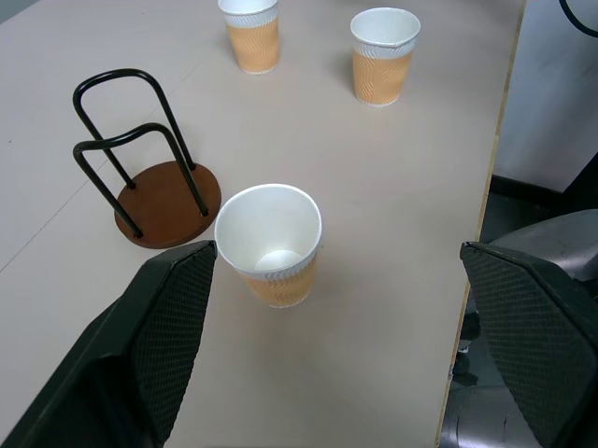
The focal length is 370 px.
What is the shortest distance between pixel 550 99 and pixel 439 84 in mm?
591

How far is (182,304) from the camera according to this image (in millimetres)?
79

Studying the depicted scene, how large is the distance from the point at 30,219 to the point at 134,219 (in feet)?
0.384

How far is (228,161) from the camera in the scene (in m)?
0.393

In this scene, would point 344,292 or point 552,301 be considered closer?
point 552,301

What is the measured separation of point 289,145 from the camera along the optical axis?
400 mm

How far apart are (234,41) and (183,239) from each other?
0.861 ft

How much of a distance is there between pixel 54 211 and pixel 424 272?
0.366m

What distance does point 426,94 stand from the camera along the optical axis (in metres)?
0.428

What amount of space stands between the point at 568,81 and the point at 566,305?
976 millimetres

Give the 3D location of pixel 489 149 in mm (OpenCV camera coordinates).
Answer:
(194, -78, 375)

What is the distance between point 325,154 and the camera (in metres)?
0.387

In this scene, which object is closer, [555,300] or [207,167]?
[555,300]

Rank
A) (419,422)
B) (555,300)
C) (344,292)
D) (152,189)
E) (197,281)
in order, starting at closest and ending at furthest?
(555,300) < (197,281) < (419,422) < (344,292) < (152,189)

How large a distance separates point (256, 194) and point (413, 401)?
182 millimetres

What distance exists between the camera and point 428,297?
0.294 meters

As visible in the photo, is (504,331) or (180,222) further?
(180,222)

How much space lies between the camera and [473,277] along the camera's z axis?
3.93 inches

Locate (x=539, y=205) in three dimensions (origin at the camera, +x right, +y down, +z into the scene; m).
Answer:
(0.668, -0.056, 1.015)

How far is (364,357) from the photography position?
0.272 meters

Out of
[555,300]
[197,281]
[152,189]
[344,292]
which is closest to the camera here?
[555,300]

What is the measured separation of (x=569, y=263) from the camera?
45.6 centimetres

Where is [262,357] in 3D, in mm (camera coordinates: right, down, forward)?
(-28, 99, 276)
